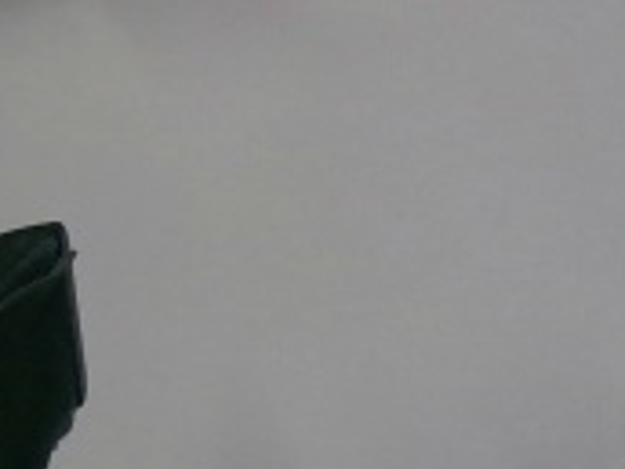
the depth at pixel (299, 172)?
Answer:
256 mm.
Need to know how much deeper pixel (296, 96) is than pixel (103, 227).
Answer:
Pixel (296, 96) is 54 mm farther back.
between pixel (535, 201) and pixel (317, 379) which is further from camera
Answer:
pixel (535, 201)
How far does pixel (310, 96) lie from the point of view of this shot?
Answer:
The depth is 295 mm.
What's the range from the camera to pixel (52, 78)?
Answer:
It's about 323 mm away.
